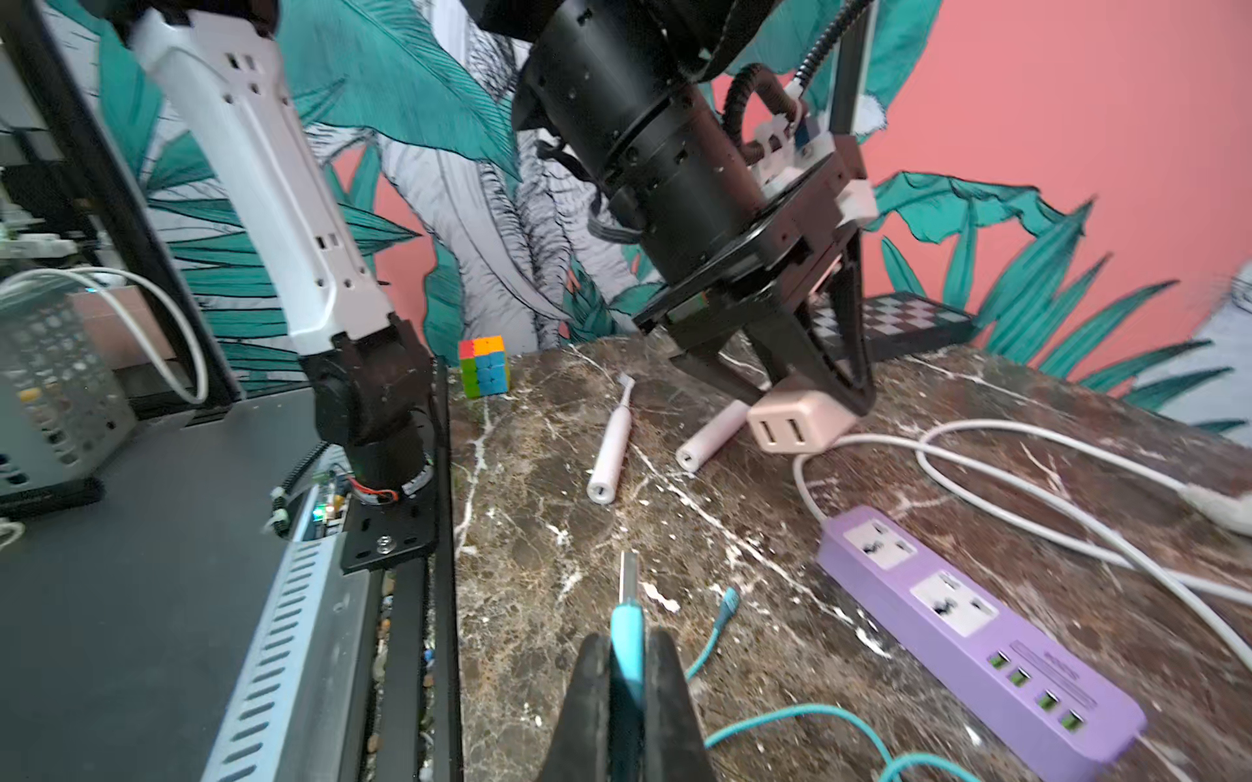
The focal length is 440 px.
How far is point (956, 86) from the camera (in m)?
0.60
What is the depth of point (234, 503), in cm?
42.1
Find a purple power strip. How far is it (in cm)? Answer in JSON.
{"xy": [1054, 709], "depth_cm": 21.1}
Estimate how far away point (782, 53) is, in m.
0.69
